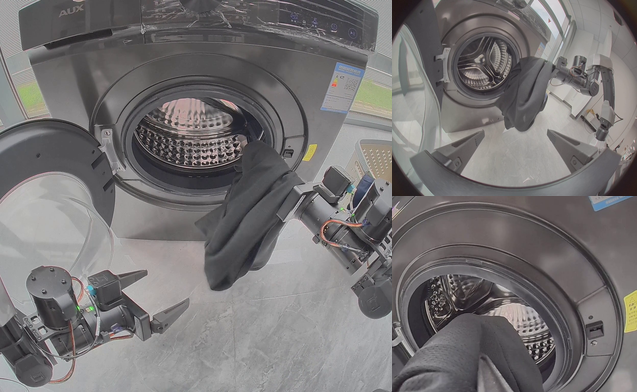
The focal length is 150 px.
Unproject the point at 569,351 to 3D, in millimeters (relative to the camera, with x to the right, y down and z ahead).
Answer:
(80, 82, 222)

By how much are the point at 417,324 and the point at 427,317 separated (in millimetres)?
46

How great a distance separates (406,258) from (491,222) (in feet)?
0.513

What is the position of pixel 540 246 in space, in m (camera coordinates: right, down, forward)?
(0.030, -0.050, 0.165)

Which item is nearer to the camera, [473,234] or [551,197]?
[551,197]

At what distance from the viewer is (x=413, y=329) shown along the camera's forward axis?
28.7 cm

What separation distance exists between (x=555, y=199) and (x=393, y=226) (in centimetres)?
22.5

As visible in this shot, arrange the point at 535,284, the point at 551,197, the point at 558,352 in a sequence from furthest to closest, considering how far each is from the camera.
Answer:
the point at 558,352 → the point at 535,284 → the point at 551,197

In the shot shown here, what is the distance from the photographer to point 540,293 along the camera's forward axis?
0.190 meters

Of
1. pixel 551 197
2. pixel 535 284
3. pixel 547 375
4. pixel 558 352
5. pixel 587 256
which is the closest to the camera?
pixel 551 197

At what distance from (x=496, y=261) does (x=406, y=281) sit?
0.166 m

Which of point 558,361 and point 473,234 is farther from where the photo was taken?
point 558,361

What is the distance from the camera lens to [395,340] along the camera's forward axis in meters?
0.287

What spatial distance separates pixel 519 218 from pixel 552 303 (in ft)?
0.345

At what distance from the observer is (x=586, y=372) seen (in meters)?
0.237

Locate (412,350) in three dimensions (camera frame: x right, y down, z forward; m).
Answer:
(-0.237, 0.148, 0.315)

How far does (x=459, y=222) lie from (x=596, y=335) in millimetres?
226

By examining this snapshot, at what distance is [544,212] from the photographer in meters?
0.145

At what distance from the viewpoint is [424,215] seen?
158mm

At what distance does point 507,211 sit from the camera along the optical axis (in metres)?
0.149

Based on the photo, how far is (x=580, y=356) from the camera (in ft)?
0.740

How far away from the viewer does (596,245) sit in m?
0.152

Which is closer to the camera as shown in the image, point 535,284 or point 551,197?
point 551,197
